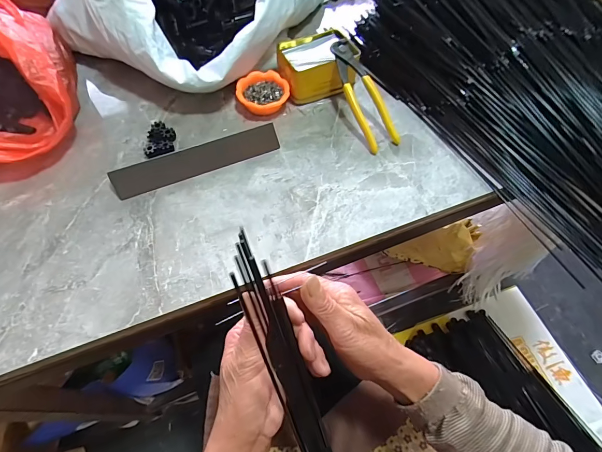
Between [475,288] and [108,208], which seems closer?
[108,208]

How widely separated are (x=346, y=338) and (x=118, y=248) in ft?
0.911

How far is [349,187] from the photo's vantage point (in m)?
0.451

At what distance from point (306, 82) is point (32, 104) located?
0.398 meters

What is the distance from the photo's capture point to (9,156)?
0.417 m

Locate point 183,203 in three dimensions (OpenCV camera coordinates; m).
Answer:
(-0.148, -0.028, 0.427)

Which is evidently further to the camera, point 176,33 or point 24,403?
point 176,33

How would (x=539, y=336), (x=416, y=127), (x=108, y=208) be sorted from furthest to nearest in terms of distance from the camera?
(x=539, y=336)
(x=416, y=127)
(x=108, y=208)

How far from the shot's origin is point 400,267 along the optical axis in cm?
125.8

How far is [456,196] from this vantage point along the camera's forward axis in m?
0.452

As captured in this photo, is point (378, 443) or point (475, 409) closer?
point (475, 409)

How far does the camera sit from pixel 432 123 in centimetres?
52.1

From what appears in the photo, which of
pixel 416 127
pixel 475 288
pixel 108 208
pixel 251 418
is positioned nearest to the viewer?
pixel 251 418

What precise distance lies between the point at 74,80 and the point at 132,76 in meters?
0.083

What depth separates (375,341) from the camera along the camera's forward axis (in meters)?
0.307

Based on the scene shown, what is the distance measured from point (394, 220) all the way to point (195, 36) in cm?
43.8

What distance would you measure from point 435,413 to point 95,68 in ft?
2.198

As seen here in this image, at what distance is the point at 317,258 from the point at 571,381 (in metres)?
1.165

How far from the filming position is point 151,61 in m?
0.452

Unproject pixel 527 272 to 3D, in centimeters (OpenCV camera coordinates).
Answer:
(66.6, 13.7, 100.0)

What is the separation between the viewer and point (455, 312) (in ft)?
3.851

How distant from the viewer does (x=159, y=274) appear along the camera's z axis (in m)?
0.377

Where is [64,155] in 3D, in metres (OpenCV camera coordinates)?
(-0.320, -0.096, 0.460)
